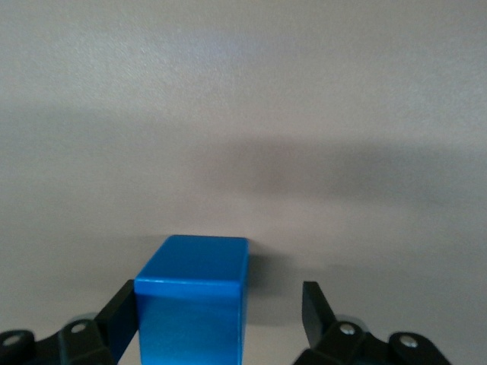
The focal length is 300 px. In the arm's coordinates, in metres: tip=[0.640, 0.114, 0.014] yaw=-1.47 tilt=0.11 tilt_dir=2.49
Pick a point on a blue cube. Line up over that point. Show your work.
Blue cube: at (192, 300)
Going straight down, the gripper lands at: (226, 290)
Offset right in the picture ≈ -0.010 m
Offset up in the picture ≈ 0.016 m, after correcting for the viewing angle (in raw pixels, the point is below the landing spot)
Picture right, in the arm's axes = (cos(yaw), sin(yaw)) = (cos(-1.47), sin(-1.47)) = (0.101, -0.995)
Picture up, in the arm's axes = (-sin(yaw), cos(yaw)) = (0.995, 0.101)
Move = offset right * picture right + offset up * picture up = -0.010 * (0.101, -0.995) + 0.016 * (0.995, 0.101) = (0.015, 0.012) m
New position = tip + move = (0.640, 0.114) + (0.015, 0.012) = (0.655, 0.126) m
Distance to move = sqrt(0.015^2 + 0.012^2) = 0.019 m
Already lined up (within 0.02 m)? 0.019 < 0.02, so yes
